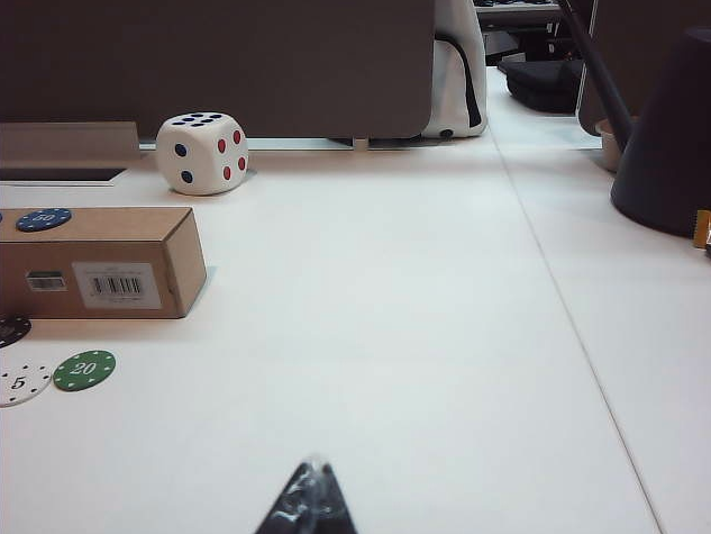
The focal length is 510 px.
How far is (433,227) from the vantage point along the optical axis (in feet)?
1.72

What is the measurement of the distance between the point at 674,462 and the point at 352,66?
1.931ft

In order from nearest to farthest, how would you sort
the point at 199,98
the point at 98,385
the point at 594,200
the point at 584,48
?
the point at 98,385 < the point at 594,200 < the point at 584,48 < the point at 199,98

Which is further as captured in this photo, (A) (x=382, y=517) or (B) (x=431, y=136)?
(B) (x=431, y=136)

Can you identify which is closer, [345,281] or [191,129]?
[345,281]

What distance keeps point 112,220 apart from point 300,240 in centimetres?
17.4

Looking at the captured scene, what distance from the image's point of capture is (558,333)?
1.202ft

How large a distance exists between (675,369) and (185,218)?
1.200ft

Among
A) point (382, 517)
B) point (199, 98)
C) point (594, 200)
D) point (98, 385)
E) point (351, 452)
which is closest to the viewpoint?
point (382, 517)

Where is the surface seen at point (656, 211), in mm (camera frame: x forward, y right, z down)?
(497, 294, -54)

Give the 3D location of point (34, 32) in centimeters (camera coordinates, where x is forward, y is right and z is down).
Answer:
(71.1, -44.4, -32.5)

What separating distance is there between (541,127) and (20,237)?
2.432ft

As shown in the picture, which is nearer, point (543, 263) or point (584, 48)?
point (543, 263)

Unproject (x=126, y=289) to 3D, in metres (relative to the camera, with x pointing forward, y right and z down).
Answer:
(0.388, -0.172, 0.017)

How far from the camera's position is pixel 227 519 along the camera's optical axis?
25.1 centimetres

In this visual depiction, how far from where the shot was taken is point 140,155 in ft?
2.50

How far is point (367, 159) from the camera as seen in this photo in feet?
2.39

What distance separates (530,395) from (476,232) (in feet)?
0.75

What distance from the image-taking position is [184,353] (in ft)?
1.19

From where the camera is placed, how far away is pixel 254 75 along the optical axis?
2.325ft

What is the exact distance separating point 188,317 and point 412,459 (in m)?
0.21

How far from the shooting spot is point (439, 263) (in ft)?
1.51

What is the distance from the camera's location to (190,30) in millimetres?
688
